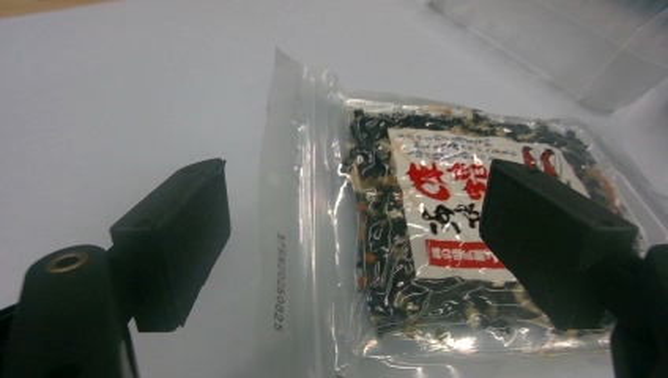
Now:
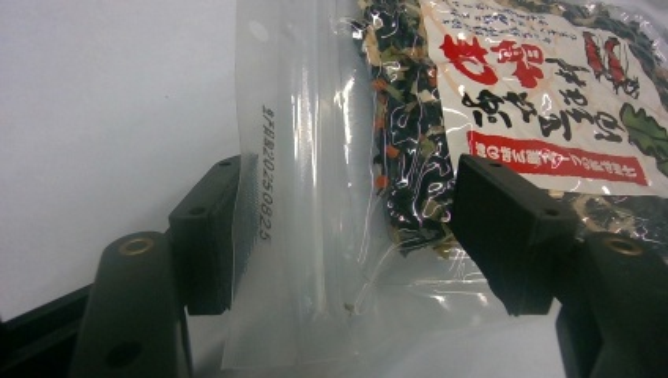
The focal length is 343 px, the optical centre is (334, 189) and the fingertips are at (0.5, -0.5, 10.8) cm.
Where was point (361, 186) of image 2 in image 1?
[347, 285]
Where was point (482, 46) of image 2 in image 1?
[439, 169]
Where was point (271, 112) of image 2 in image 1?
[283, 236]
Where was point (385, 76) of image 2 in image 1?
[365, 200]
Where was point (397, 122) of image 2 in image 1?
[374, 235]
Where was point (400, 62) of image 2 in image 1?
[376, 188]
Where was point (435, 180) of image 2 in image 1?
[402, 278]
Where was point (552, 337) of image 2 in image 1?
out of view
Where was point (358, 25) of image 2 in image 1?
[345, 164]
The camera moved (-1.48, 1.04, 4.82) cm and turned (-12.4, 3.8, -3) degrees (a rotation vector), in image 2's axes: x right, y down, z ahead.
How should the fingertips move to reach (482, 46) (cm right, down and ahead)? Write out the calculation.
Match in image 1: (439, 169)
Lens distortion: small
Corrected for the turn = (439, 169) rotated by (12.4, -3.8, 3) degrees = (421, 99)
Shift in x = 421 - 482 = -61 px
Pixels from centre = 421 - 334 = 87 px
Depth = (focal length × move right - pixels from centre × move ahead) / shift = (343 × (-1.48) - 87 × 4.82) / (-61) = (-507.64 - 419.34) / (-61) = -926.98 / (-61) = 15.2 cm
Right of the camera = (x - centre x) × depth / focal length = (482 - 334) × 15.2 / 343 = 6.6 cm
Down from the camera = (y - centre y) × depth / focal length = (46 - 189) × 15.2 / 343 = -6.3 cm
Offset = (right, down, depth) - fingertips = (6.6, -6.3, 15.2) - (0.5, -0.5, 10.8) = (6.1, -5.8, 4.4) cm
Between the fingers? no
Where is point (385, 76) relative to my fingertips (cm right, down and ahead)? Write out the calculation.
Match in image 1: (365, 200)
Lens distortion: small
Corrected for the turn = (365, 200) rotated by (12.4, -3.8, 3) degrees = (344, 126)
Shift in y = 126 - 76 = 50 px
Pixels from centre = 126 - 189 = -63 px
Depth = (focal length × move down - pixels from centre × move ahead) / shift = (343 × 1.04 - (-63) × 4.82) / 50 = (356.72 - (-303.66)) / 50 = 660.38 / 50 = 13.2 cm
Right of the camera = (x - centre x) × depth / focal length = (385 - 334) × 13.2 / 343 = 2.0 cm
Down from the camera = (y - centre y) × depth / focal length = (76 - 189) × 13.2 / 343 = -4.3 cm
Offset = (right, down, depth) - fingertips = (2.0, -4.3, 13.2) - (0.5, -0.5, 10.8) = (1.5, -3.8, 2.4) cm
Between the fingers? no
